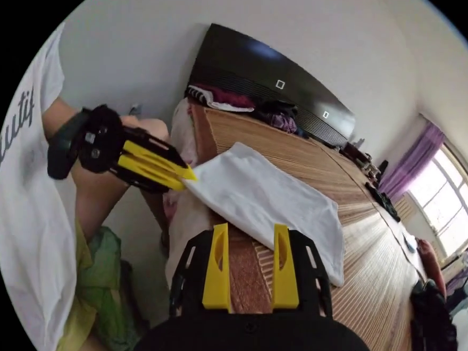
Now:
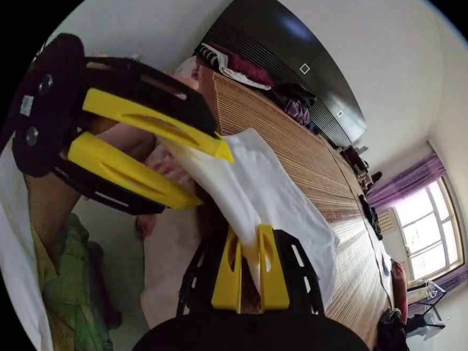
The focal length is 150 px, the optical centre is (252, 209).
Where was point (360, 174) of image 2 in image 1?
[363, 166]
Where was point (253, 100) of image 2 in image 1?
[240, 121]
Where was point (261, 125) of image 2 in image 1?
[251, 139]
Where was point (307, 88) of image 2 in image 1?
[286, 100]
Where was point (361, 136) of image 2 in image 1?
[354, 130]
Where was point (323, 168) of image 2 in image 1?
[315, 163]
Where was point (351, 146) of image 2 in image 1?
[348, 143]
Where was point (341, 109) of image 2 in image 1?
[325, 110]
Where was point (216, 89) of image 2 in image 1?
[208, 119]
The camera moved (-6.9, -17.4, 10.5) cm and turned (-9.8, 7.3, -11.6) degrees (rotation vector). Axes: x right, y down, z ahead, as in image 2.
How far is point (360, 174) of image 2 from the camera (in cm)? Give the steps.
Same point in image 1: (363, 166)
Lens distortion: too large to triangulate
Depth ≈ 287.3 cm
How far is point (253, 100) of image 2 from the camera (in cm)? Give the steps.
Same point in image 1: (240, 121)
Lens distortion: too large to triangulate
Depth ≈ 83.2 cm
